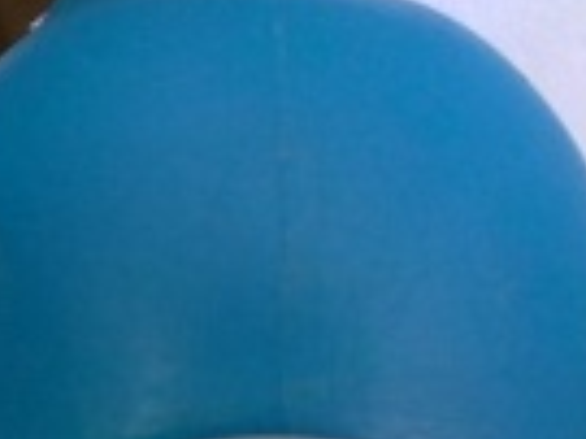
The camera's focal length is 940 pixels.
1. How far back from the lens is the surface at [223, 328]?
approximately 65 mm
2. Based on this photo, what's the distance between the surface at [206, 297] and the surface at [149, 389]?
approximately 7 mm
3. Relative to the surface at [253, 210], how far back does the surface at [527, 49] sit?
approximately 325 mm
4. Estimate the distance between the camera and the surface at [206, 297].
approximately 65 mm
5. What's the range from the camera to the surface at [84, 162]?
approximately 68 mm
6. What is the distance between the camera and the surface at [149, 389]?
approximately 63 mm
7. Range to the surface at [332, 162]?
approximately 70 mm
